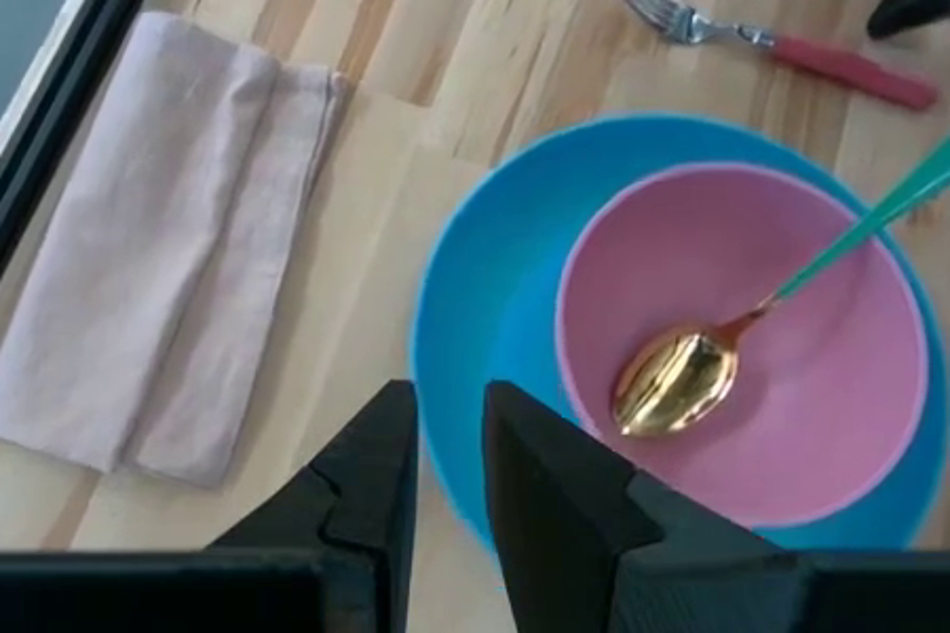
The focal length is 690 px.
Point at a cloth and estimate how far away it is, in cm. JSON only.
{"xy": [131, 347], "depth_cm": 34.3}
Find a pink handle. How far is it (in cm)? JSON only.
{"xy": [837, 62], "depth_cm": 38.7}
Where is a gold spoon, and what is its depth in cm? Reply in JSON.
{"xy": [676, 378], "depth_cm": 31.5}
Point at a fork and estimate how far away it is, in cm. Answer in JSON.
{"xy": [685, 26], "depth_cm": 40.0}
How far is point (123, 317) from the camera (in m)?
0.349
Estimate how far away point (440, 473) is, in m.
0.311
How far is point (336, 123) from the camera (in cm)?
38.9
